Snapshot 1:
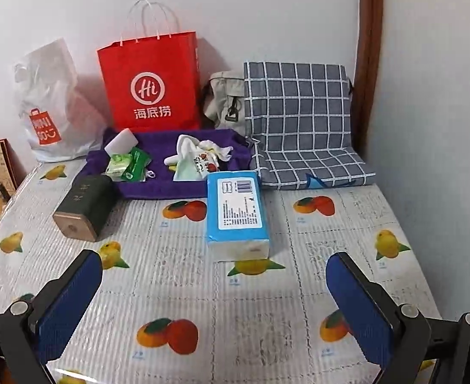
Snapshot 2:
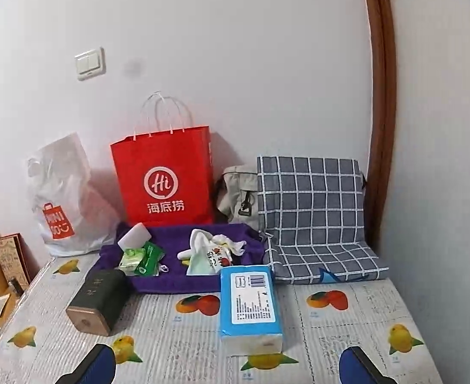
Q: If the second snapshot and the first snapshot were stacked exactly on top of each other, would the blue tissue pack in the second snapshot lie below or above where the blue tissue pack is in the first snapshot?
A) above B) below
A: B
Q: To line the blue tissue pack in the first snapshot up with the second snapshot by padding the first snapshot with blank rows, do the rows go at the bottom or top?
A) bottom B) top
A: B
